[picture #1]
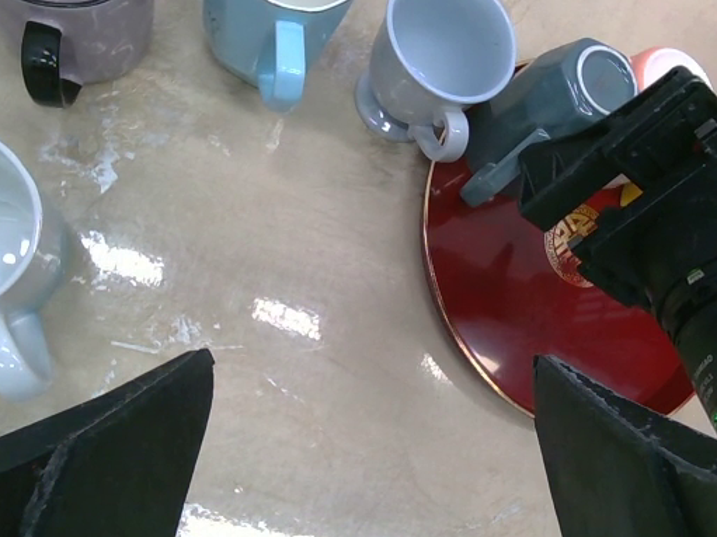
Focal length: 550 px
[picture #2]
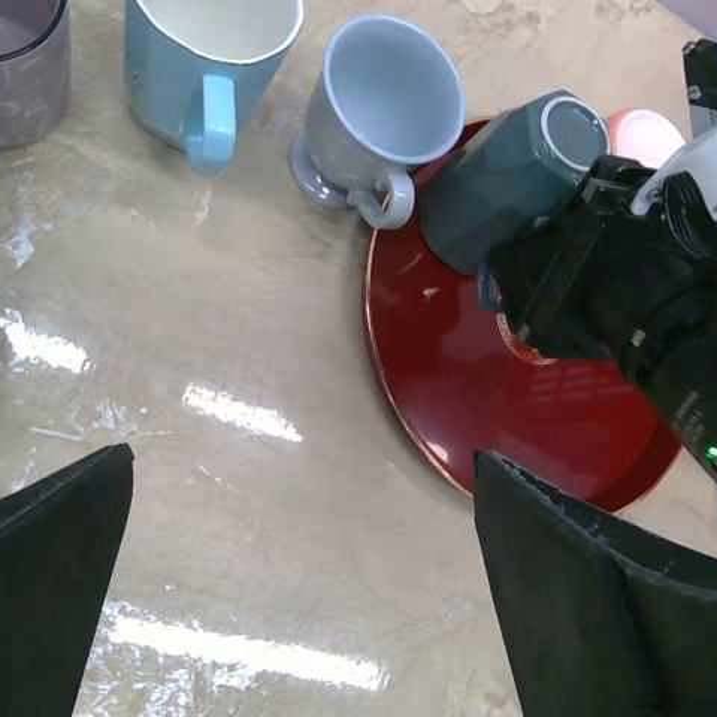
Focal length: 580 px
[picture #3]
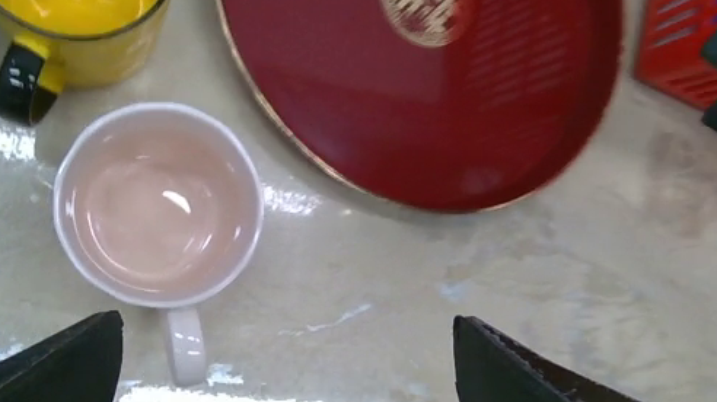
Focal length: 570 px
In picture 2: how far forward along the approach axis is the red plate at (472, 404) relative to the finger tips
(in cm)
Roughly 17 cm
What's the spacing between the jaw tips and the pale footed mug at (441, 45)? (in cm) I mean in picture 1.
Roughly 27 cm
